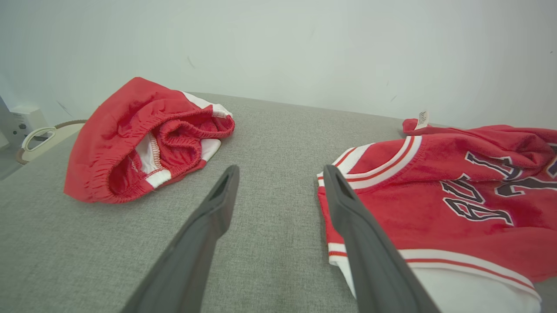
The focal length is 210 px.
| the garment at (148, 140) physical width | 4 in |
